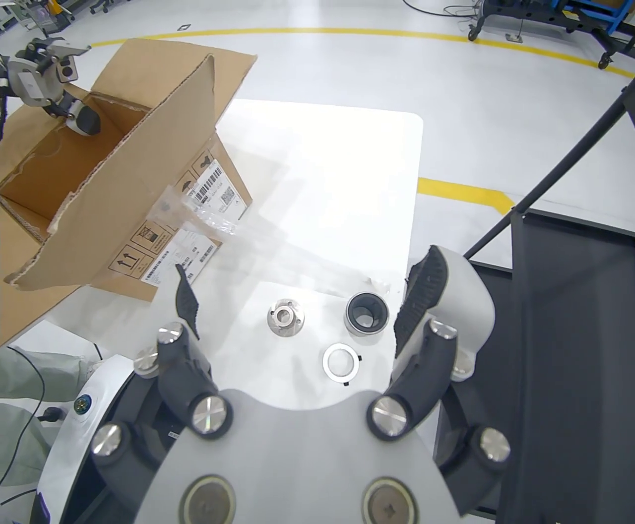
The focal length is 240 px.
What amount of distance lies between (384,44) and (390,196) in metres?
1.926

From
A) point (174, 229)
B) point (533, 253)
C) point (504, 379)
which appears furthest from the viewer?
point (504, 379)

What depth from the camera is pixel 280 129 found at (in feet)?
1.675

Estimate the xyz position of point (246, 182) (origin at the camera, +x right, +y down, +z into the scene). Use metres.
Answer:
(-0.123, -0.141, 0.468)

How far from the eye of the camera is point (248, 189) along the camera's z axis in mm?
462

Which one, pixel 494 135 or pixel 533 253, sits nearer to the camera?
pixel 533 253

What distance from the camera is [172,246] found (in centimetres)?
33.2

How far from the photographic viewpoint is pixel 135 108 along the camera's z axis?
0.358 m

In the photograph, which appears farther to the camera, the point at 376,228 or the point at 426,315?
the point at 376,228

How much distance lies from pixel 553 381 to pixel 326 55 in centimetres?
212.9

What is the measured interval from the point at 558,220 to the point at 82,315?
1.089 metres

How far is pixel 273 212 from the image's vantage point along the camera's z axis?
435 mm

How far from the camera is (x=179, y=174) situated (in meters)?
0.280

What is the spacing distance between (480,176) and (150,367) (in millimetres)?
1444

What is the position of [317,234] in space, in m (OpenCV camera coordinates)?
(0.014, -0.033, 0.408)

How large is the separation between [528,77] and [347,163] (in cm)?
191.7

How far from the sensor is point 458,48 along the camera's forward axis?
1.549 m

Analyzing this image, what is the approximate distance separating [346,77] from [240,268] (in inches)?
66.56

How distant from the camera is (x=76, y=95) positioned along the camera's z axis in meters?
0.382

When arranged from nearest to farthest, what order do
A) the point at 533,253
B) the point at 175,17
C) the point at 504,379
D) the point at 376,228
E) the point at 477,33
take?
the point at 376,228 → the point at 533,253 → the point at 504,379 → the point at 477,33 → the point at 175,17

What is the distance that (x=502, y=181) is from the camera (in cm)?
110.1

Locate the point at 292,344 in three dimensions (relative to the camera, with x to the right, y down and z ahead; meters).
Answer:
(-0.025, 0.133, 0.350)

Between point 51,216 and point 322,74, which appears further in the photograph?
point 322,74
